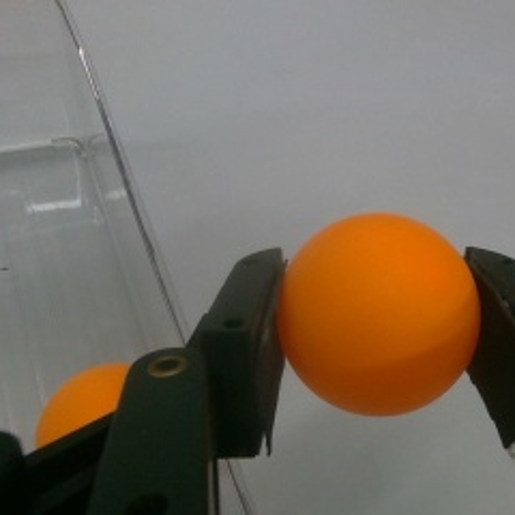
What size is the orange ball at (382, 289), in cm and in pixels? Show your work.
Physical size ≈ 3.4 cm
Opposite edges: (365, 412), (393, 216)
Size in pixels = sqrt((393 - 365)^2 + (412 - 216)^2) = 198 px
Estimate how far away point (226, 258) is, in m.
0.210
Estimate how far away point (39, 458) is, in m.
0.060
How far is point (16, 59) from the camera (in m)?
0.233
